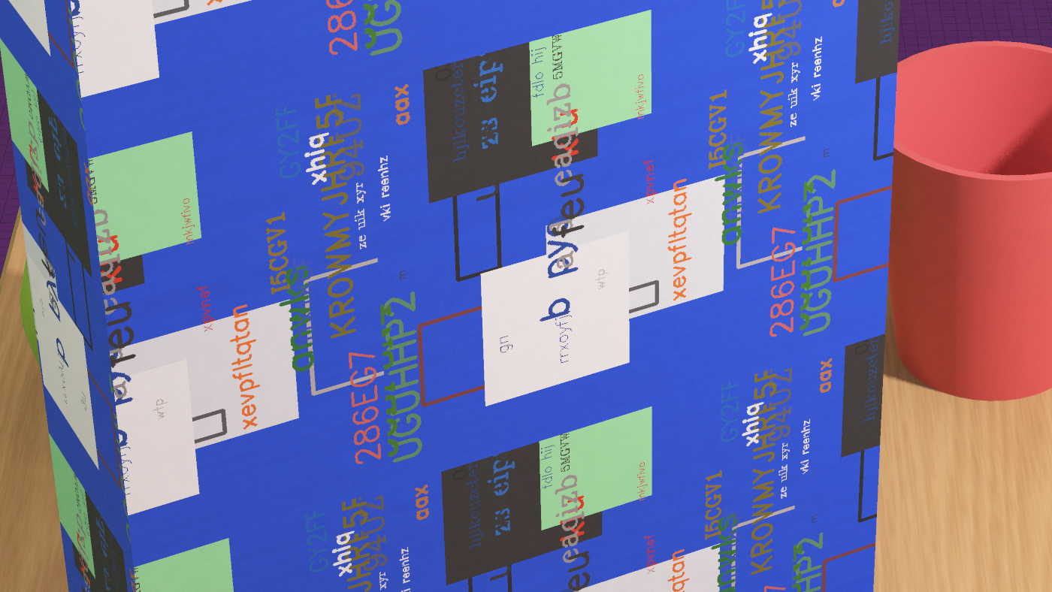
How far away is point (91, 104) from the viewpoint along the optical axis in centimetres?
67.9

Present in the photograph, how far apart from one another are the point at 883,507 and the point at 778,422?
0.218 m

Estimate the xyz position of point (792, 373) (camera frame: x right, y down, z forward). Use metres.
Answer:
(0.063, 0.018, 0.804)

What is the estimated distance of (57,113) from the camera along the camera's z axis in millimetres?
698

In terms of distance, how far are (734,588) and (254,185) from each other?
0.190 m

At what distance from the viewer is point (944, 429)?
1052mm

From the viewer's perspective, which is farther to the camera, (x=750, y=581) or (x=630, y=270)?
(x=750, y=581)

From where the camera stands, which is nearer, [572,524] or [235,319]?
[235,319]

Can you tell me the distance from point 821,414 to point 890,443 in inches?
9.28

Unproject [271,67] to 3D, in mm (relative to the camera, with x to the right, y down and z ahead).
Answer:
(-52, -46, 694)

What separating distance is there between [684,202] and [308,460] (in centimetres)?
10.1

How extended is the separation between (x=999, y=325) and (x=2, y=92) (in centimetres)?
190.1

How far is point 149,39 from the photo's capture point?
677 millimetres

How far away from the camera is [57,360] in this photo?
75.8 cm

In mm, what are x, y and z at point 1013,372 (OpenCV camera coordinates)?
(150, 24, 1056)

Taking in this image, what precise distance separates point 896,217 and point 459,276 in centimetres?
32.1

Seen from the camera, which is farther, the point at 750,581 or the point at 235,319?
the point at 750,581

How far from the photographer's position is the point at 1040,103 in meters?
1.072

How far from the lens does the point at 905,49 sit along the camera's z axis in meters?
2.869

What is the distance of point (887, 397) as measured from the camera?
3.500 ft

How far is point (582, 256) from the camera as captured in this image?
757 millimetres
